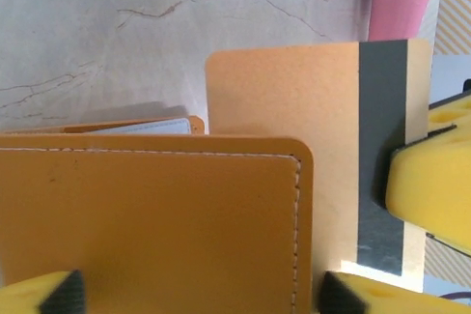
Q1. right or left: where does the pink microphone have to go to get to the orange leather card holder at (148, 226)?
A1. Left.

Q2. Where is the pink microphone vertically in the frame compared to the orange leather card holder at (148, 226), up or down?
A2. Up.

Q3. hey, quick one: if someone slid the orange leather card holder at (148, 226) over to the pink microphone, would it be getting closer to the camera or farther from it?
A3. Farther.

